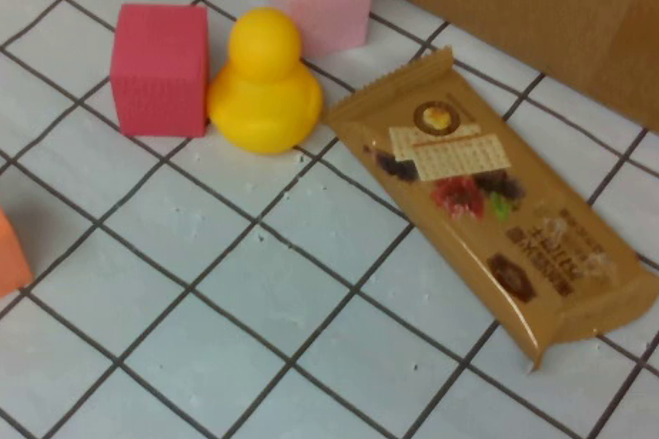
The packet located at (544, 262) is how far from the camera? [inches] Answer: 12.2 inches.
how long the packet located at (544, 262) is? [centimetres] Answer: 13.3 centimetres.
